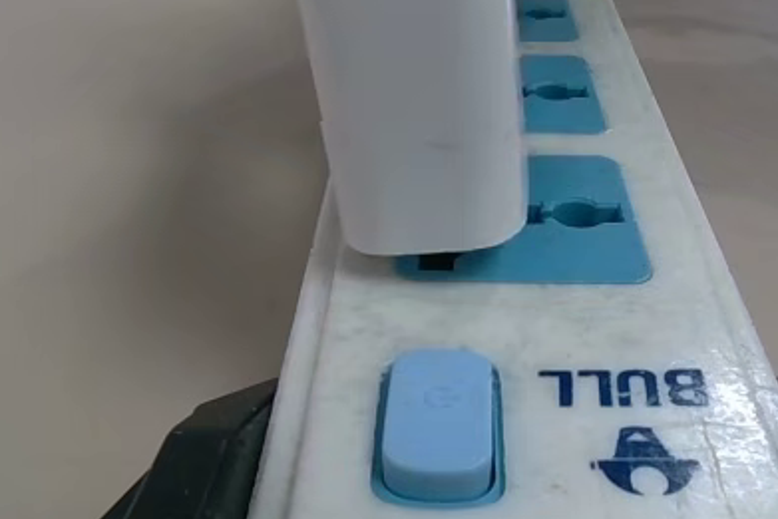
1. quick one: x, y, z of the blue switch from the camera in centimetres? axes x right, y down, z forward.
(0.0, 1.1, 7.5)
